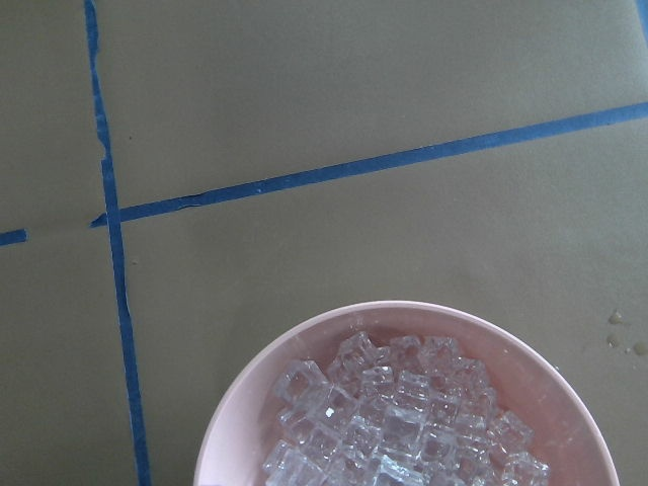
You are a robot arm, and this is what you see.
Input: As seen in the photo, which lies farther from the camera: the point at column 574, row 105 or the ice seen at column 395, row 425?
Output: The point at column 574, row 105.
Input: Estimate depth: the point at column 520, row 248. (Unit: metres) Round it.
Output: Around 0.32 metres.
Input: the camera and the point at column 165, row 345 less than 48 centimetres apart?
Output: Yes.
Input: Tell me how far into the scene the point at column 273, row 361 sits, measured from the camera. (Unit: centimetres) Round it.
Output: Around 25 centimetres.
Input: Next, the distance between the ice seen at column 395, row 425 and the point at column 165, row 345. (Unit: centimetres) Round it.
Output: Around 18 centimetres.
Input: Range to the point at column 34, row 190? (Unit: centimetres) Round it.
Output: Around 37 centimetres.
